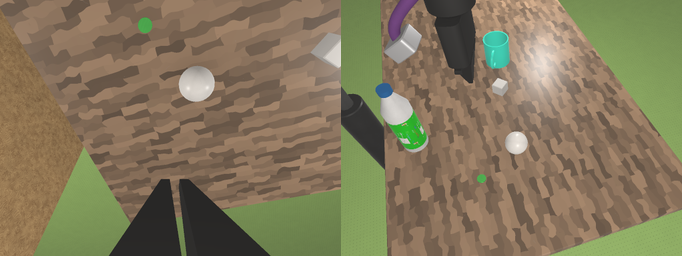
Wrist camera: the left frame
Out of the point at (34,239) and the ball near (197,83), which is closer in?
ball near (197,83)
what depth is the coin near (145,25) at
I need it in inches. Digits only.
12.8
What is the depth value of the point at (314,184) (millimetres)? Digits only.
531
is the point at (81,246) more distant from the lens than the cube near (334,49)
Yes.
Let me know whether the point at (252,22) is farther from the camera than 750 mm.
No.
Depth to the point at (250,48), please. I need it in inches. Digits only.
14.0
